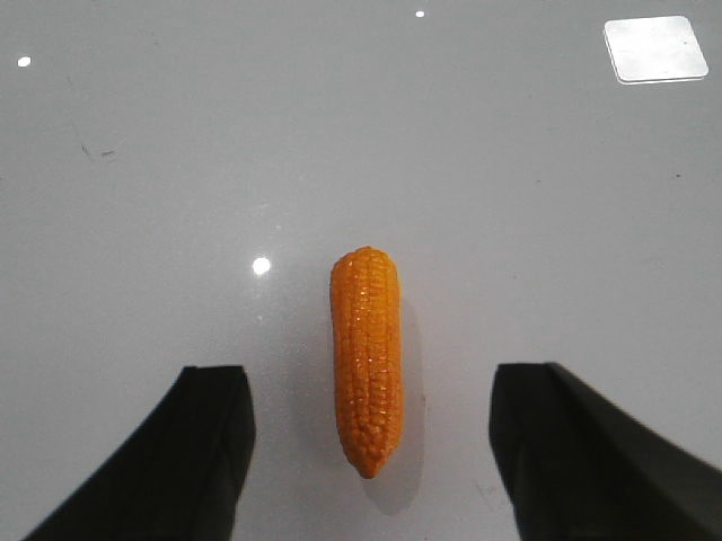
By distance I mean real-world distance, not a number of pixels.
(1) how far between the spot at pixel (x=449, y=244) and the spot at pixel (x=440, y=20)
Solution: approx. 9.5 in
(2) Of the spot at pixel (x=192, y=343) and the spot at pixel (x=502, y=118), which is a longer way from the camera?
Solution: the spot at pixel (x=502, y=118)
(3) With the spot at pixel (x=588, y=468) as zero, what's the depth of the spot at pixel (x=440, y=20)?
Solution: approx. 17.0 in
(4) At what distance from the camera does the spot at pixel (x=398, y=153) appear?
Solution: approx. 17.4 in
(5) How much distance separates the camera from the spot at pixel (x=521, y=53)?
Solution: approx. 19.1 in
